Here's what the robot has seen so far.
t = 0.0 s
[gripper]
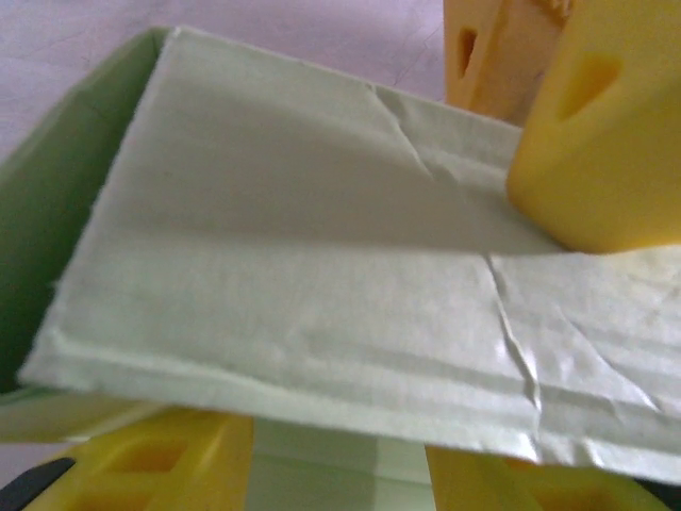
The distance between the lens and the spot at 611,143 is 1.3 inches.
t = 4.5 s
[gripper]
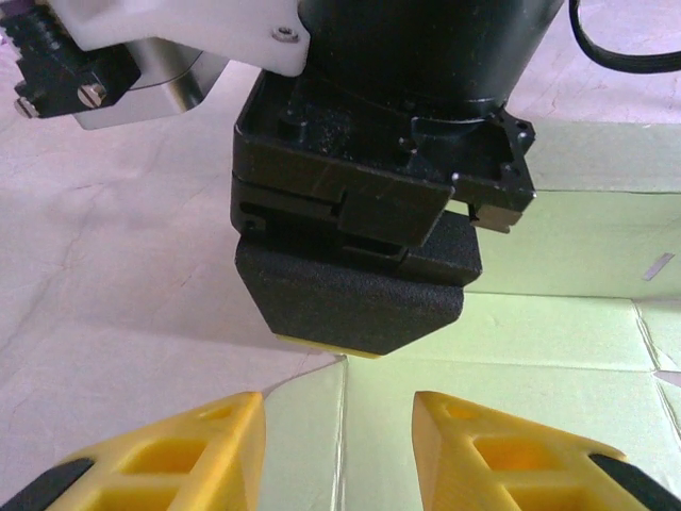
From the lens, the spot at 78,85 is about 4.0 inches away.
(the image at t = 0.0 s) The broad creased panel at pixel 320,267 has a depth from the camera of 1.4 inches.
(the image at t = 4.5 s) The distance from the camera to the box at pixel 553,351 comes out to 7.7 inches.
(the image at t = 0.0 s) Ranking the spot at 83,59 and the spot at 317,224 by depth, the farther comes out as the spot at 83,59.
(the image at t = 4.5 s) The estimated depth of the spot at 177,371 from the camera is 7.7 inches.
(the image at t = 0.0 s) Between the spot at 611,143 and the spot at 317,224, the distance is 1.0 inches.
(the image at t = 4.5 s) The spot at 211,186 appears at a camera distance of 10.7 inches.
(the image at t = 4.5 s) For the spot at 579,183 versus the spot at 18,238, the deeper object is the spot at 18,238.
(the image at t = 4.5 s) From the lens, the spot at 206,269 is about 9.1 inches away.
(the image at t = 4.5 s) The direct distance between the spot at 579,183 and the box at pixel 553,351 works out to 3.3 inches.
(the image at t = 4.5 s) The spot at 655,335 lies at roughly 7.9 inches from the camera.
